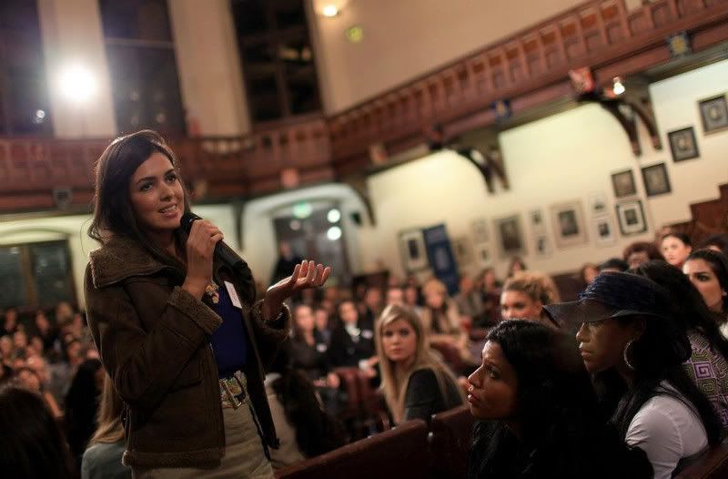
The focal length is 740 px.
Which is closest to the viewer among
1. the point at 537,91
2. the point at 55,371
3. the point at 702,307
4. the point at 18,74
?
the point at 702,307

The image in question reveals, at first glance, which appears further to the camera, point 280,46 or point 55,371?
point 280,46

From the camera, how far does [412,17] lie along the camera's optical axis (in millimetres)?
12938

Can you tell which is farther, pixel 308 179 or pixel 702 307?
pixel 308 179

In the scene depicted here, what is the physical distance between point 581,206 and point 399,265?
3.99 m

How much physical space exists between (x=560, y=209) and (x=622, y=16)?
3002 mm

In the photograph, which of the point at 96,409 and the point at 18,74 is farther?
the point at 18,74

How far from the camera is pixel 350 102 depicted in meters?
14.3

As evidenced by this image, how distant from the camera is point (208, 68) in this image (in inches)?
567

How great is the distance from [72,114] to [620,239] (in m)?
9.34

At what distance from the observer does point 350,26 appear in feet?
46.1

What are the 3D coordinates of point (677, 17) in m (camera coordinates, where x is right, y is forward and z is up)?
(3.51, 8.30, 2.48)

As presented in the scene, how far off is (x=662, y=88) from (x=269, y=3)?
8249 millimetres

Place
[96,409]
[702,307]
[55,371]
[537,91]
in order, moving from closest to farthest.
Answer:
[702,307] < [96,409] < [55,371] < [537,91]

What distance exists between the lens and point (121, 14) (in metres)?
14.2

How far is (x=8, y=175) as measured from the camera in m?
11.1

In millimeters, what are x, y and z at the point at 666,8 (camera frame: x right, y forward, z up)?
(3452, 8453, 2632)

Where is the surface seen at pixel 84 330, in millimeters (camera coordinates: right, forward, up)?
(-3334, 8828, -1079)

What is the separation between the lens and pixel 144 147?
5.49 feet

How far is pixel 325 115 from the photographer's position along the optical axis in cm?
1353

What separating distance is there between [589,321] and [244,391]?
3.24 feet

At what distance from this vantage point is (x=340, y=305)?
9164mm

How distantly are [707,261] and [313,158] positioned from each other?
33.2ft
